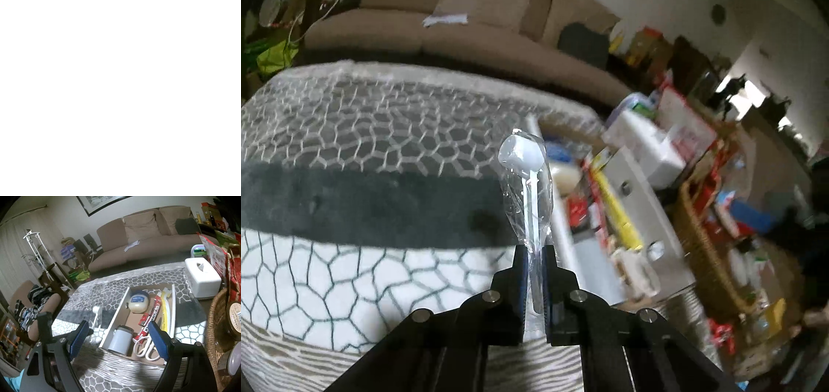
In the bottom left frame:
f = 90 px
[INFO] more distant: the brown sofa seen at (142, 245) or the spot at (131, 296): The brown sofa seen at (142, 245).
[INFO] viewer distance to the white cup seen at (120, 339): 0.229 m.
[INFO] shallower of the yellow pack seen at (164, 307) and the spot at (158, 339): The spot at (158, 339).
